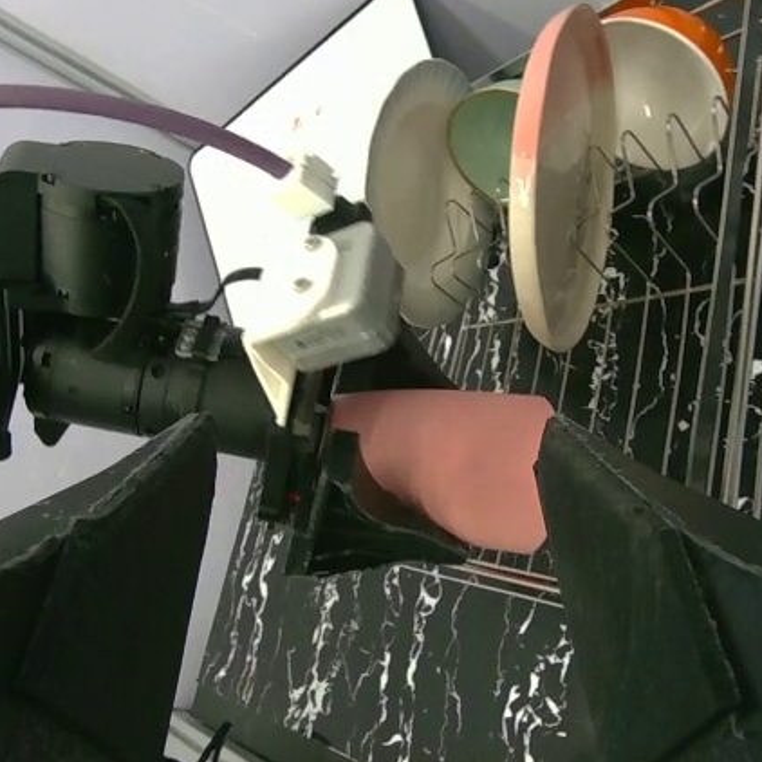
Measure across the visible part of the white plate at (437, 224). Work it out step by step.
Actual span ≈ 19.6 cm
Edge pixels: (404, 74), (453, 318)
Span in the image = sqrt((453 - 404)^2 + (318 - 74)^2) = 249 px
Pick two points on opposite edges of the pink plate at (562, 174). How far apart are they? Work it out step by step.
Actual span ≈ 18.6 cm
Edge pixels: (555, 349), (568, 10)
Span in the image = sqrt((568 - 555)^2 + (349 - 10)^2) = 339 px
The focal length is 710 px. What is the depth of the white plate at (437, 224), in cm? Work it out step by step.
Distance = focal length * actual span / span in the image = 710 * 19.6 / 249 = 55.9 cm
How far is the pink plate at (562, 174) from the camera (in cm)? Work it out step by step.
Distance = focal length * actual span / span in the image = 710 * 18.6 / 339 = 39.0 cm
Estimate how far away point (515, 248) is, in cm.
36.3
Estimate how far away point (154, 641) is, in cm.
10.9
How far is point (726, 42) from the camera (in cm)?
51.0
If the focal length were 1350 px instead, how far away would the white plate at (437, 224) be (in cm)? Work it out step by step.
Distance = focal length * actual span / span in the image = 1350 * 19.6 / 249 = 106.3 cm
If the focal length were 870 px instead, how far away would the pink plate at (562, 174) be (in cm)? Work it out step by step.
Distance = focal length * actual span / span in the image = 870 * 18.6 / 339 = 47.7 cm
